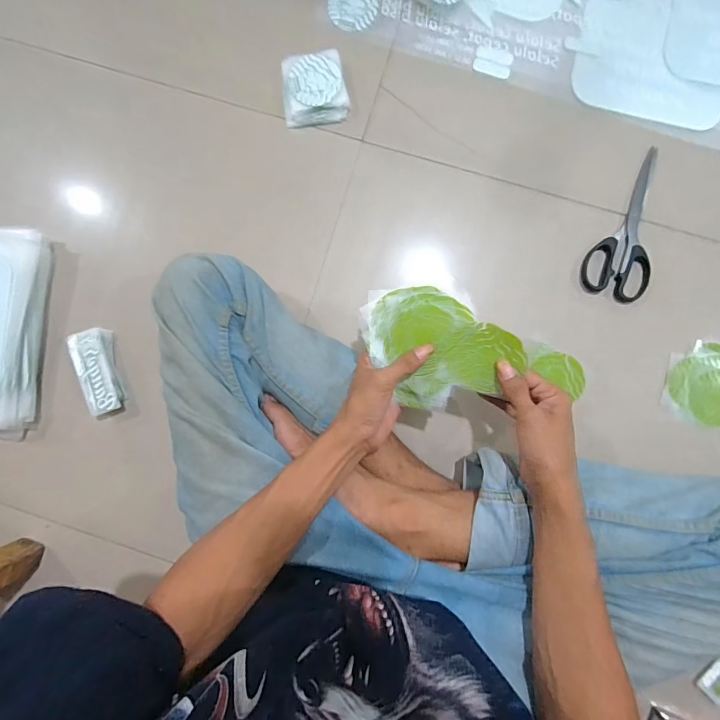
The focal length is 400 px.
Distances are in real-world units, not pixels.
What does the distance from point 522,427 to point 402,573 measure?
17.8cm

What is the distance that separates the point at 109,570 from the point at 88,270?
15.53 inches

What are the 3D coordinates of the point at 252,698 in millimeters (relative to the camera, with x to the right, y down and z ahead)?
(-64, 200, 238)

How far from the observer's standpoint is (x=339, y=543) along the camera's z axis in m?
0.40

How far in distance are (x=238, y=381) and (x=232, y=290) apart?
0.322 ft

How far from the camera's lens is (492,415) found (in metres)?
0.50

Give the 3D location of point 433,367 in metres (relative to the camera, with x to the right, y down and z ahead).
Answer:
(0.078, 0.008, 0.423)

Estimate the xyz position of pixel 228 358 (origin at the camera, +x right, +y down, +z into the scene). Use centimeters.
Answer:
(-13.5, -0.2, 41.3)

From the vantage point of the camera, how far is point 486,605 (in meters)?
0.40

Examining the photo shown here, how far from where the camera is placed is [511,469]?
424mm

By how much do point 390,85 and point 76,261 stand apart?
1.614ft

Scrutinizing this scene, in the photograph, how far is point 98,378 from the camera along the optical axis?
0.51 m

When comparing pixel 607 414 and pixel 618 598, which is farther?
pixel 607 414

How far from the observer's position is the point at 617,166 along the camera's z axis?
1.730ft

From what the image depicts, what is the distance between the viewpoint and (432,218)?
1.793 ft

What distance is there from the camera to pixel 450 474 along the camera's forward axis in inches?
19.90

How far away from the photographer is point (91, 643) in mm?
258

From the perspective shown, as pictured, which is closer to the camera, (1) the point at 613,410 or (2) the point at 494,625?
(2) the point at 494,625

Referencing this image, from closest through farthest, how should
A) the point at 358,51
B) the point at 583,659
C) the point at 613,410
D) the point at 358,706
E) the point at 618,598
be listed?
the point at 358,706
the point at 583,659
the point at 618,598
the point at 613,410
the point at 358,51

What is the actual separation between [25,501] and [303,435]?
0.40 m

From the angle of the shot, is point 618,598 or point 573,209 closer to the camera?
point 618,598

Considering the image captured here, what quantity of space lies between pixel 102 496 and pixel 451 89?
71.4 centimetres

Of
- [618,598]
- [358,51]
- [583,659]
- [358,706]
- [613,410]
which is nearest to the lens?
[358,706]
